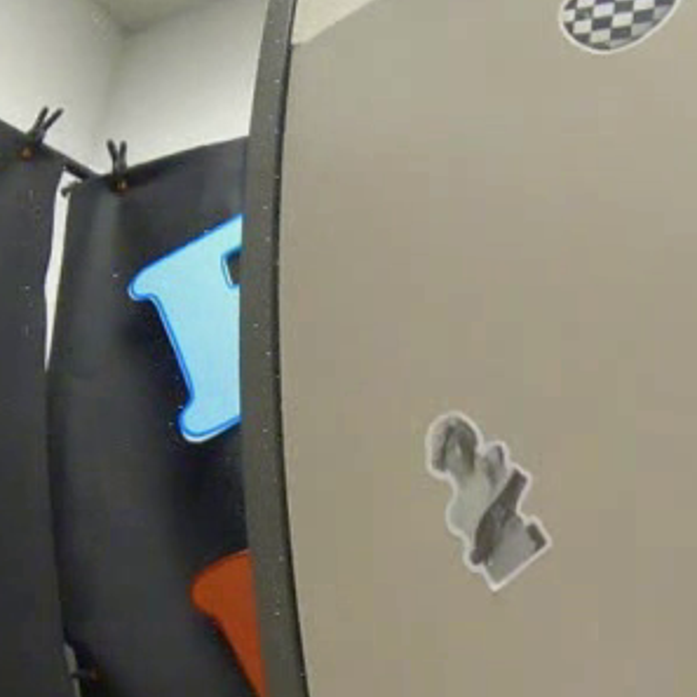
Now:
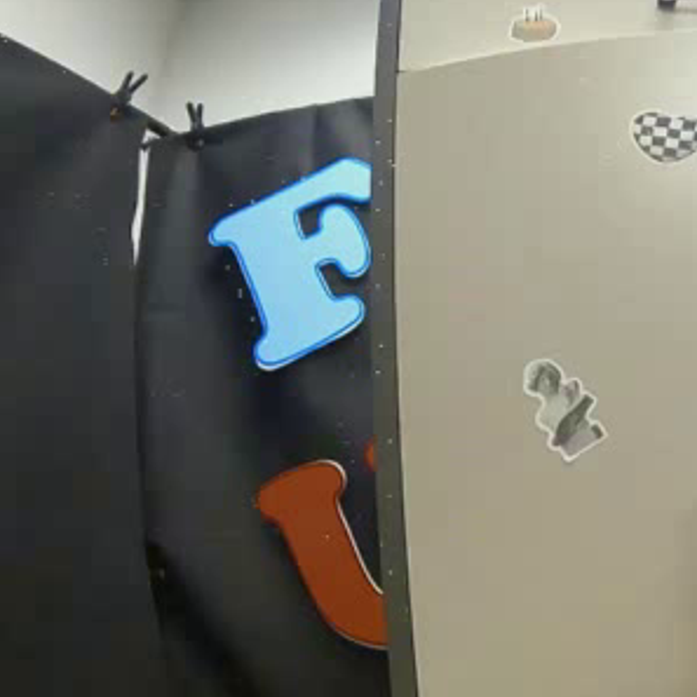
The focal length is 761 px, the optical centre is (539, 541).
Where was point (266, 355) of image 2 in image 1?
[193, 424]
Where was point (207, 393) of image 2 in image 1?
[130, 468]
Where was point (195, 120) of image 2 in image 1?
[118, 160]
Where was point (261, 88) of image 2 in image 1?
[192, 124]
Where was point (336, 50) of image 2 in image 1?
hidden
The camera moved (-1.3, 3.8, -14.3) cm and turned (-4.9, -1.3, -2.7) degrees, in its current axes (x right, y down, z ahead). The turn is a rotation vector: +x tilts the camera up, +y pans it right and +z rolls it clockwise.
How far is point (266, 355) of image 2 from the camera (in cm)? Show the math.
In image 1: (193, 424)
Lens distortion: too large to triangulate
Estimated depth ≈ 101.3 cm
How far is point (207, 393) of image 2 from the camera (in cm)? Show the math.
In image 1: (130, 468)
Lens distortion: too large to triangulate
Estimated depth ≈ 100.5 cm
